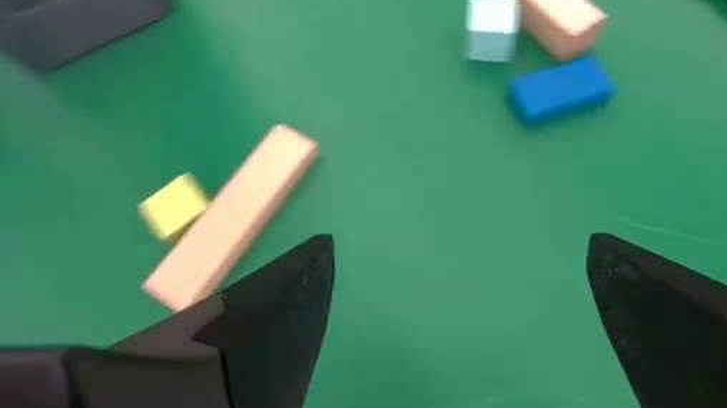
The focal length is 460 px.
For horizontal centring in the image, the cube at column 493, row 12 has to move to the left.
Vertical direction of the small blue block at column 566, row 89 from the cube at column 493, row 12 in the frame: down
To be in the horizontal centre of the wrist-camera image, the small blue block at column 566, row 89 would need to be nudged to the left.
